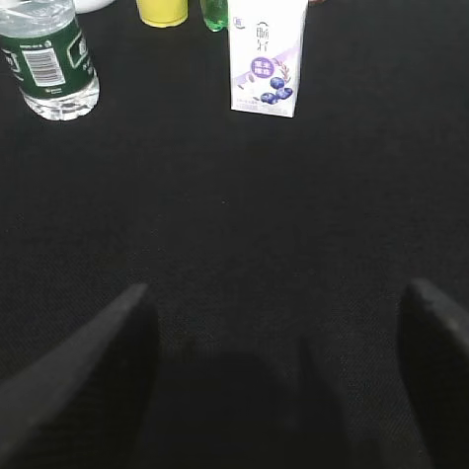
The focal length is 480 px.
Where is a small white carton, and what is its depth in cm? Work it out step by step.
Pixel: (266, 27)
Edge pixels: (230, 58), (300, 58)
Size in pixels = 300 - 230 = 70 px
True size ≈ 5.1 cm
Depth = focal length · true size / size in pixels = 480 · 5.1 / 70 = 35.0 cm
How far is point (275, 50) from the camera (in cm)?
34.2
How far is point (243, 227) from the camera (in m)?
0.317
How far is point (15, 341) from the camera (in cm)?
26.0
